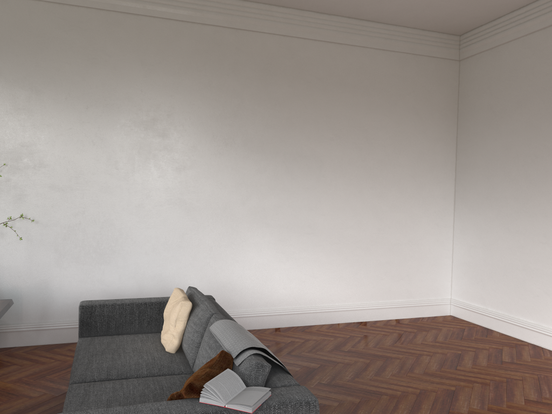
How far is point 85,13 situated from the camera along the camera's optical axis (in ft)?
17.0

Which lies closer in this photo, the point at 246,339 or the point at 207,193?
the point at 246,339

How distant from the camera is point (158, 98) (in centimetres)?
547

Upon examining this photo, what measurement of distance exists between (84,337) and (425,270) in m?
4.59

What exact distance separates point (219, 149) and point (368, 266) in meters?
2.55

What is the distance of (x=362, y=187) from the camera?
639cm

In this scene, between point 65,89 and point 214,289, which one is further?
point 214,289

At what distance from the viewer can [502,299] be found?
604 centimetres

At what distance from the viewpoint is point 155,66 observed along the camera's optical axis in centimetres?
544

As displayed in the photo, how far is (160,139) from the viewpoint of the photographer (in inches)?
216

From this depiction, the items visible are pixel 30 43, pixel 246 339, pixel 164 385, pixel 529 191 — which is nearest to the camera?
pixel 246 339

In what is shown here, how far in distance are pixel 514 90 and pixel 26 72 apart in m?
5.63

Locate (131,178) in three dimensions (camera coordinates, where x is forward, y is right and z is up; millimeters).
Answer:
(5405, -1637, 438)

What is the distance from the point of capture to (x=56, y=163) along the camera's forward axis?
514 centimetres

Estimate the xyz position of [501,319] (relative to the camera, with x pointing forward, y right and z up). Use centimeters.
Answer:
(602, 284, -129)

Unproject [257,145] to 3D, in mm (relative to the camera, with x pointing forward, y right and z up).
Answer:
(5883, -222, 882)

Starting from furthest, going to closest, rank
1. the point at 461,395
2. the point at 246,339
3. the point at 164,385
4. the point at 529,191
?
1. the point at 529,191
2. the point at 461,395
3. the point at 164,385
4. the point at 246,339

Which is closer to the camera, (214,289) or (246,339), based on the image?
(246,339)

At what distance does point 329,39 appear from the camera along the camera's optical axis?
241 inches

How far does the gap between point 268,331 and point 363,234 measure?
5.92 feet

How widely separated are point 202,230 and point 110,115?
166cm

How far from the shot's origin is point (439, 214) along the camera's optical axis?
6.81 metres

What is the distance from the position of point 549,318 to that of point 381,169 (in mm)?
2668
